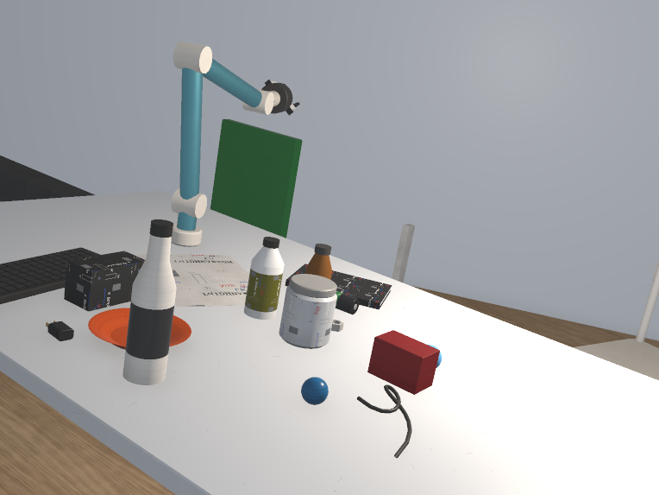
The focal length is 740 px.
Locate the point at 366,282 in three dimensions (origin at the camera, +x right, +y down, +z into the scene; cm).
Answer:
(8.1, 7.7, 162.9)

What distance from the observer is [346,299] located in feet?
4.75

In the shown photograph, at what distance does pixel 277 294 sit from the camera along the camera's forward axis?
135.2 cm

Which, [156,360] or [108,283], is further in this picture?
[108,283]

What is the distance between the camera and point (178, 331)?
1204 mm

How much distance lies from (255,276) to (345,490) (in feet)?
1.75

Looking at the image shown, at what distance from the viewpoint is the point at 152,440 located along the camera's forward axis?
91.0 centimetres

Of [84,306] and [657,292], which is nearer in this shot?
[84,306]

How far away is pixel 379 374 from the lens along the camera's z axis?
3.919 feet

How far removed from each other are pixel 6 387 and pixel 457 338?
1.65 metres

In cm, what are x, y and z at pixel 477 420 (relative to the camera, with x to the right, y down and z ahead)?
(22.4, 26.2, 111.3)

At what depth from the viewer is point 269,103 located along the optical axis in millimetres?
1839

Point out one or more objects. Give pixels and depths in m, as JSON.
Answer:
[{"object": "bottle", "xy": [265, 281], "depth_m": 1.329}, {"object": "keyboard", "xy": [30, 276], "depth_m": 1.315}, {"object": "battery", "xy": [347, 303], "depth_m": 1.444}]

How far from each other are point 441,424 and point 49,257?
820mm

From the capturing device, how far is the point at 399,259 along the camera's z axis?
115.85 inches

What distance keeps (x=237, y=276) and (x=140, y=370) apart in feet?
1.76

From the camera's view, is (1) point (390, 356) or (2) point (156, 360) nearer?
(2) point (156, 360)

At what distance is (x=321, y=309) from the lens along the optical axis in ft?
4.06
